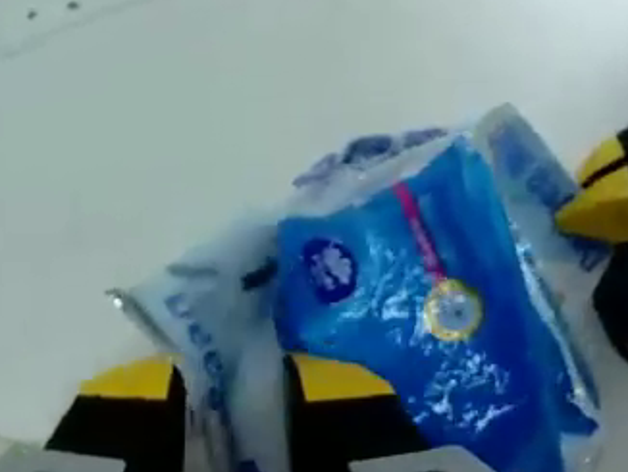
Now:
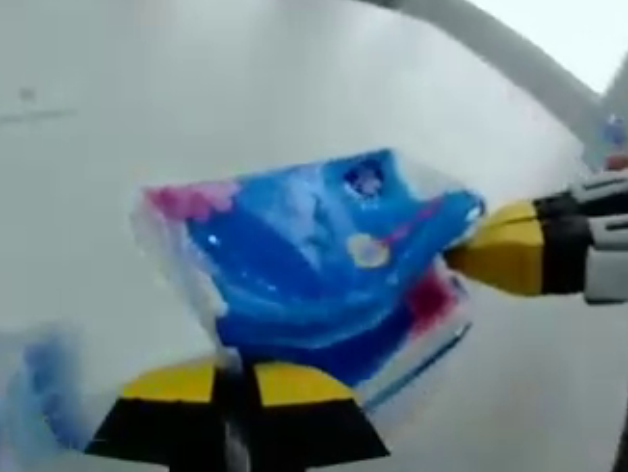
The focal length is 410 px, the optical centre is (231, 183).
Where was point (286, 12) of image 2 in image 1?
out of view
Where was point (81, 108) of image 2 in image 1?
out of view
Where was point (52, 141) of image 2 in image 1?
out of view
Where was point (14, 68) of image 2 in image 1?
out of view
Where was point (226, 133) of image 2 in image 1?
out of view
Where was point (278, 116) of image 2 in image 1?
out of view
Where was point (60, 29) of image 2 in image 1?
out of view
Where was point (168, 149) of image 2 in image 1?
out of view
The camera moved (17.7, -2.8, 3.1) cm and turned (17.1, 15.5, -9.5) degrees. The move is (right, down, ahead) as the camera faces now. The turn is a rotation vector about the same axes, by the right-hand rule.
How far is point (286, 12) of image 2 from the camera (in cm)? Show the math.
Match in image 1: out of view, so can't triangulate
Estimated depth ≈ 81.4 cm
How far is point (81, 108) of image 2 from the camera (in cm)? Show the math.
Match in image 1: out of view, so can't triangulate
Estimated depth ≈ 35.1 cm
